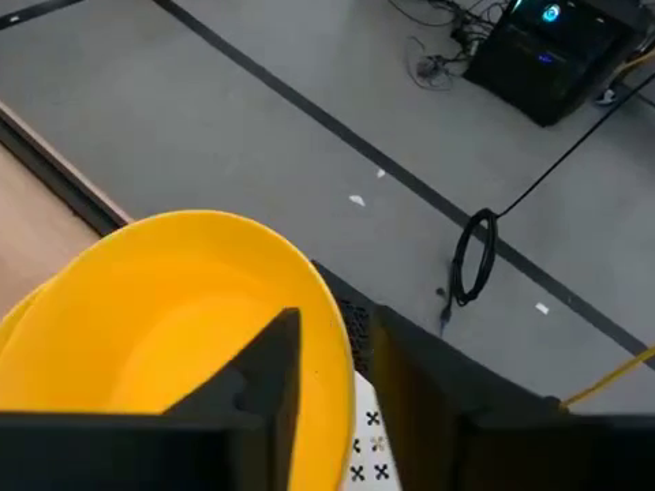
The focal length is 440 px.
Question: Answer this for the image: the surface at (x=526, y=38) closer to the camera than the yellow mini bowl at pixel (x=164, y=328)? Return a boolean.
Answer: false

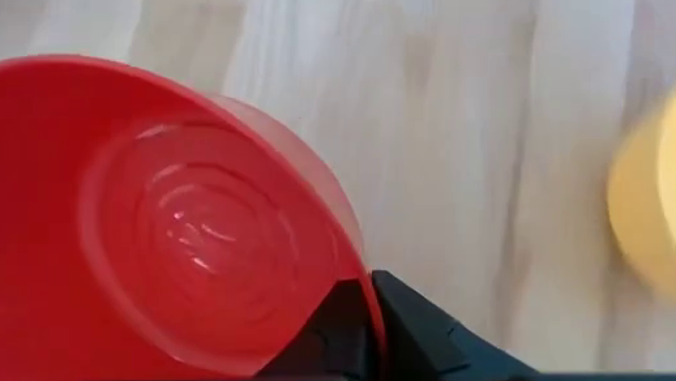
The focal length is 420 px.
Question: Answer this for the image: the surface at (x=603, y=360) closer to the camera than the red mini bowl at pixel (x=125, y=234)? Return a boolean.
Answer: false

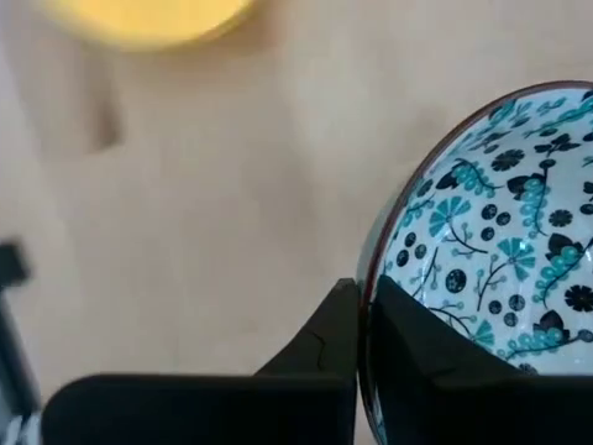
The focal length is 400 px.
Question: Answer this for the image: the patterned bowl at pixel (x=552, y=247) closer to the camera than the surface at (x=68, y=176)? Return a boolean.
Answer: true

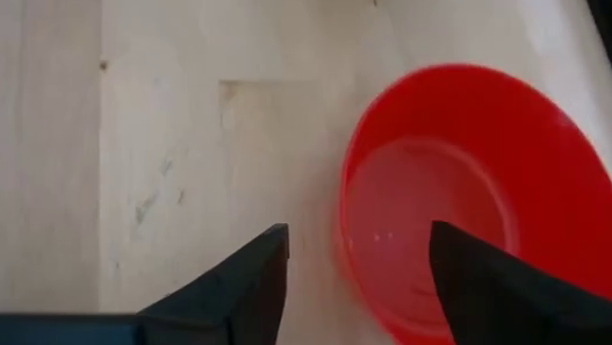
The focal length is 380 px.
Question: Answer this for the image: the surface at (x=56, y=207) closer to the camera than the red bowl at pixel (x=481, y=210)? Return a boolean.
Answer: true

